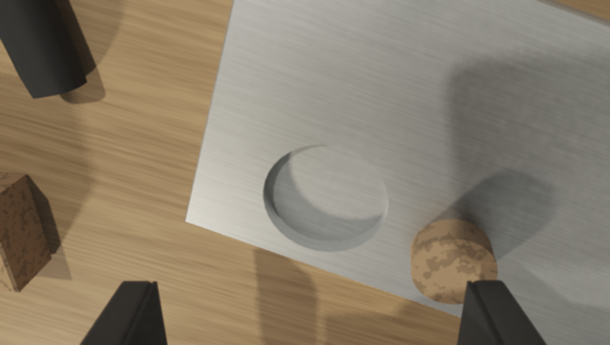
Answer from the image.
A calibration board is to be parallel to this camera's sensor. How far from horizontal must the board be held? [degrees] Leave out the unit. 30
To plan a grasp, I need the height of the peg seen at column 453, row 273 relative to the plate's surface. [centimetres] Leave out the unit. 0.8
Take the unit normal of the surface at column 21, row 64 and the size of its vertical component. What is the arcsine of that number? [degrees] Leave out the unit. 85
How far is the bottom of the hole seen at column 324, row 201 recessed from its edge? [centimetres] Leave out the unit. 0.5
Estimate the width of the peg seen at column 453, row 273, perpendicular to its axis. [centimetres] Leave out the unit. 2.0
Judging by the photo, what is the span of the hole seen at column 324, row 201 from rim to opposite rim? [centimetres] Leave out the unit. 3.2
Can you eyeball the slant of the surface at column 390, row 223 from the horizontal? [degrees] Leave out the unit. 0
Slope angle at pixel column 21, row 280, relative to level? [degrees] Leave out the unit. 90
